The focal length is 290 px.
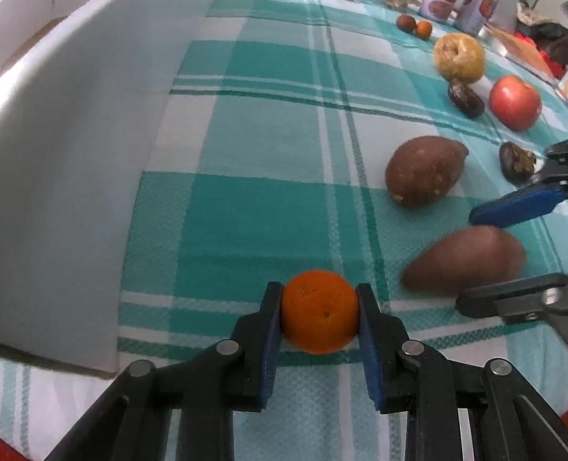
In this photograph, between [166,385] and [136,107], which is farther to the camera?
[136,107]

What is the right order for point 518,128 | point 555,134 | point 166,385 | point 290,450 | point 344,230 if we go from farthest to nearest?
point 555,134 → point 518,128 → point 344,230 → point 290,450 → point 166,385

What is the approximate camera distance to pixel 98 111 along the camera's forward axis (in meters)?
0.089

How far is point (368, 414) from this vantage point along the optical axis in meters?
0.106

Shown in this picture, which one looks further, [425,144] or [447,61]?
[447,61]

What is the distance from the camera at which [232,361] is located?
76 mm

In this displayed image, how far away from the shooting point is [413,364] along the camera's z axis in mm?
70

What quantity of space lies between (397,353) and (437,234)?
104 mm

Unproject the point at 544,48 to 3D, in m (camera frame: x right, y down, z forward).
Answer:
(1.234, -0.877, 0.791)

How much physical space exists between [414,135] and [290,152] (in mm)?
102

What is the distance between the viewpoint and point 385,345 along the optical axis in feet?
0.267

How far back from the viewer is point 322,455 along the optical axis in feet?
0.314

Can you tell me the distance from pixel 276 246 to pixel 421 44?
0.368 metres

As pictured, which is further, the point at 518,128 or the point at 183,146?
the point at 518,128

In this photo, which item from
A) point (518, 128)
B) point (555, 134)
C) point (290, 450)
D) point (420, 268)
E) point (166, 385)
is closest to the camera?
point (166, 385)

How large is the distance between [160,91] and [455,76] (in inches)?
11.34

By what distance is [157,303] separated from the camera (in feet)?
0.396

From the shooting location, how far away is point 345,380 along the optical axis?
114 mm

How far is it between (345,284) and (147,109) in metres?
0.140

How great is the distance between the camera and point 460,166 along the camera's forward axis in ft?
0.501

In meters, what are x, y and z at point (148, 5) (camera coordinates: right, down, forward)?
(-0.075, -0.113, 0.108)

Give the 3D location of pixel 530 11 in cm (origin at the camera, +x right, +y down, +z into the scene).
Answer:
(120.3, -110.3, 76.0)

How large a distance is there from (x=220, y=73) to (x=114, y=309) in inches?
7.43
